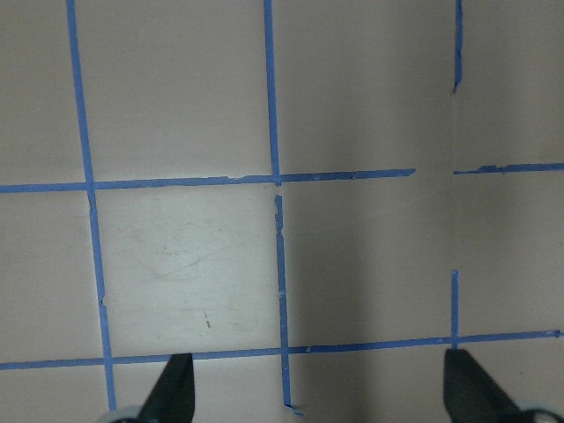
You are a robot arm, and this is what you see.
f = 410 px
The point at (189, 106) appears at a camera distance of 521 millimeters.
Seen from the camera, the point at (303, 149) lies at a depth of 536 millimeters.
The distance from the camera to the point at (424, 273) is 566 millimeters.
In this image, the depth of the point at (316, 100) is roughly 528 millimeters.
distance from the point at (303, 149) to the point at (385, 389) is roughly 361 millimeters
